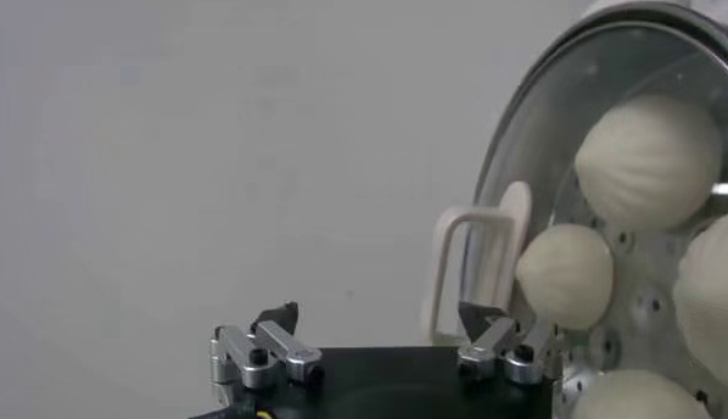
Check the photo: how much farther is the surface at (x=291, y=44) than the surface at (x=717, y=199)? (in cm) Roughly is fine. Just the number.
30
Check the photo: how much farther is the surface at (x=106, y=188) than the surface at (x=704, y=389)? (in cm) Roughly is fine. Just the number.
31
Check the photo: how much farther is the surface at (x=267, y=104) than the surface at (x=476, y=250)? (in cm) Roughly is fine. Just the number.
15
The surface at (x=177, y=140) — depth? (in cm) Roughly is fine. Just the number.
52
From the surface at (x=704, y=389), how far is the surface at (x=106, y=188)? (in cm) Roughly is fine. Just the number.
62
